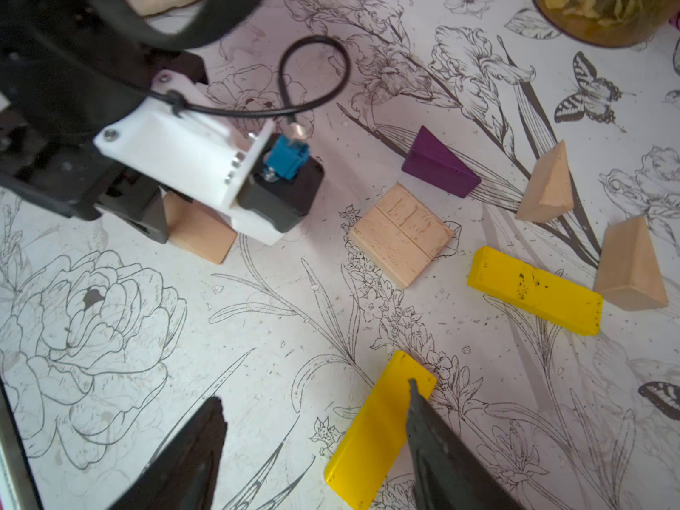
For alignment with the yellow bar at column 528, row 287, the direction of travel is right.
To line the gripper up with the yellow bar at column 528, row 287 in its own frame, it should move 160 millimetres right and 32 millimetres down.
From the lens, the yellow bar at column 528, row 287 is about 215 millimetres away.
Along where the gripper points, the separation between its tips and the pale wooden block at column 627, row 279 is 115 millimetres.
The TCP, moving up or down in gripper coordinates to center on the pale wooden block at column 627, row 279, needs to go 22 millimetres down.
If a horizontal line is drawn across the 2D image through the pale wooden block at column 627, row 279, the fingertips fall below it.
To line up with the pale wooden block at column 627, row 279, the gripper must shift right.
